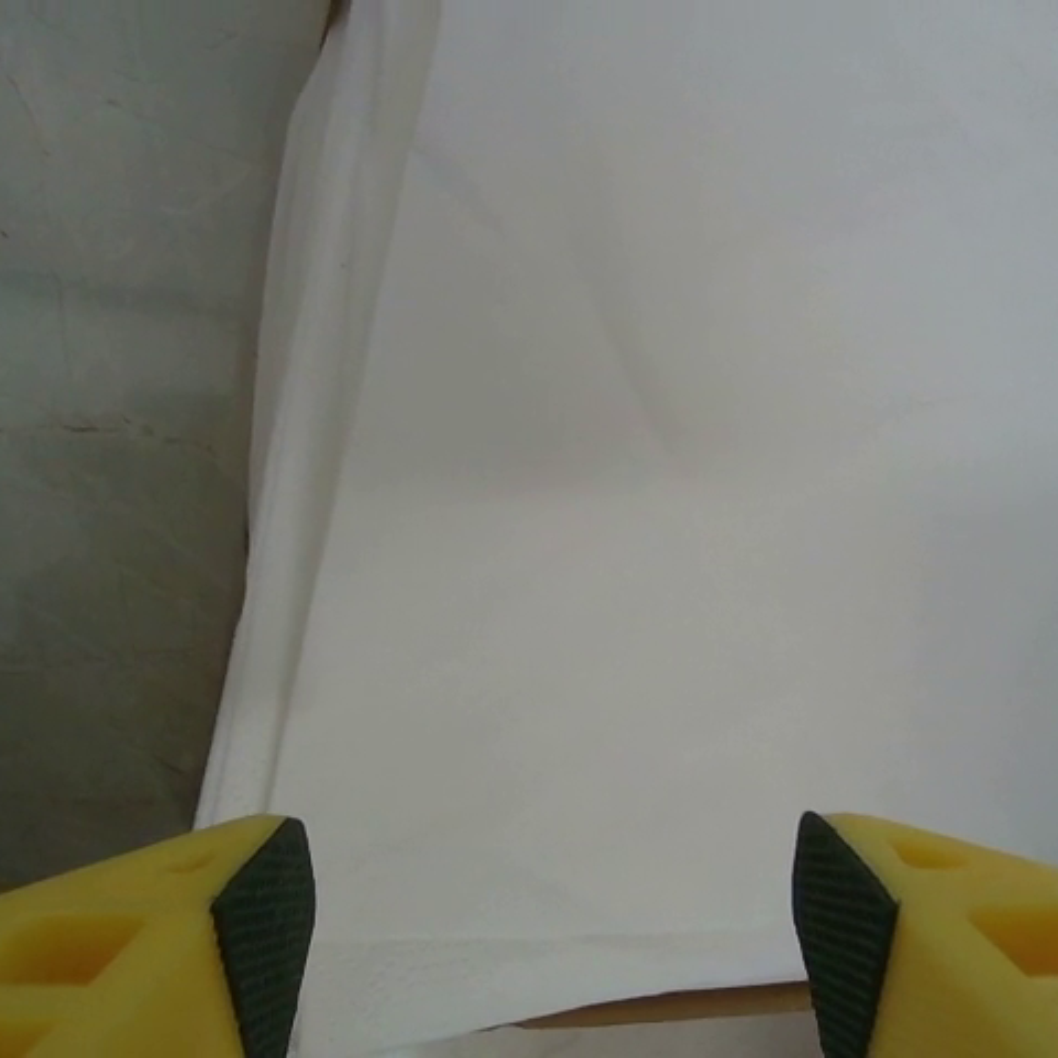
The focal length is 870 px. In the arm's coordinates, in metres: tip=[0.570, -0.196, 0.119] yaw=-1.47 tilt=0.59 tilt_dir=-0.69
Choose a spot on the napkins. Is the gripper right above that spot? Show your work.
Napkins: pixel (779, 488)
Spot straight below the gripper: (463, 780)
Error right in the picture ≈ 0.053 m
Error up in the picture ≈ 0.040 m
Picture right, in the arm's axes = (cos(yaw), sin(yaw)) = (cos(-1.47), sin(-1.47)) = (0.101, -0.995)
Picture up, in the arm's axes = (-sin(yaw), cos(yaw)) = (0.995, 0.101)
Move = error right × picture right + error up × picture up = 0.053 × (0.101, -0.995) + 0.040 × (0.995, 0.101) = (0.045, -0.049) m
Goal = tip + move = (0.570, -0.196) + (0.045, -0.049) = (0.615, -0.245) m
Distance to move = √(0.045² + (-0.049)²) = 0.067 m
Lined up (within 0.02 m)? 0.067 ≥ 0.02, so no
